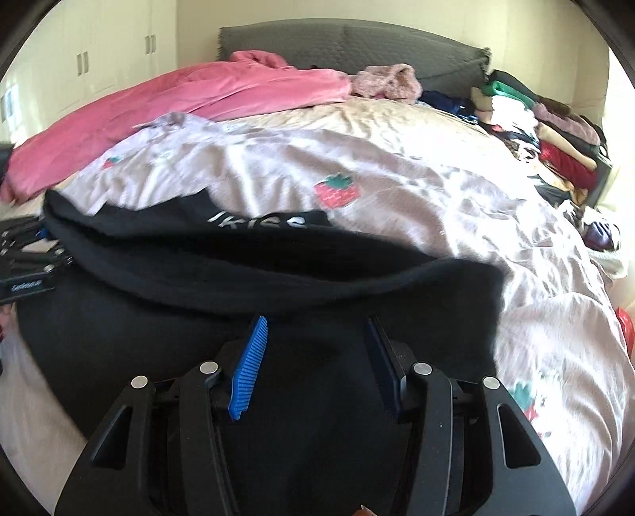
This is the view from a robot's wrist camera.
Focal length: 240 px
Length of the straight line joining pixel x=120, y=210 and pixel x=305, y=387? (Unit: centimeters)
28.0 cm
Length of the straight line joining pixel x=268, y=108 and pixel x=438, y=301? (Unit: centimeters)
77.2 cm
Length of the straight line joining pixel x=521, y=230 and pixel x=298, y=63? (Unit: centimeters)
187.6 cm
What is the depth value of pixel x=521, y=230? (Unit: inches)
10.0 in
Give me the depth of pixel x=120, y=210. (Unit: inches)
8.6 in
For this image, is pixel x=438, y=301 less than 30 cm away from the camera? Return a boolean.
true
